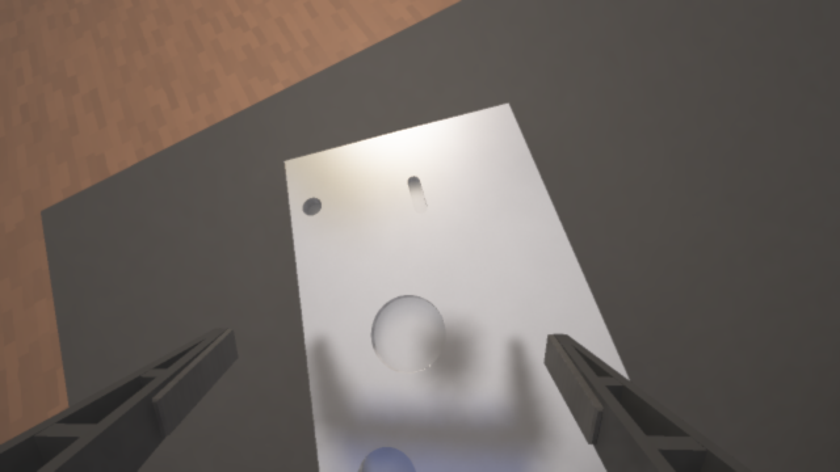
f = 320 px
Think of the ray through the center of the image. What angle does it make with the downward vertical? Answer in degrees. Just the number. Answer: 20
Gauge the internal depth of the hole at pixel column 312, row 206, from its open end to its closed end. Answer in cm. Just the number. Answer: 0.6
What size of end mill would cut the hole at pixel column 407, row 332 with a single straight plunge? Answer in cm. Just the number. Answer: 3.0
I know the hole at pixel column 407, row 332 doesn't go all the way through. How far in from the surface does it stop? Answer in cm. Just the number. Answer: 0.6
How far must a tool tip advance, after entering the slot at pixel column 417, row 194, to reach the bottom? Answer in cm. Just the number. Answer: 0.4
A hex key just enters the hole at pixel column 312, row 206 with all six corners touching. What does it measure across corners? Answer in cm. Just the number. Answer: 0.9
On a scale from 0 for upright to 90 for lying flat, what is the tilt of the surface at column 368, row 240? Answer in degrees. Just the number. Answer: 90
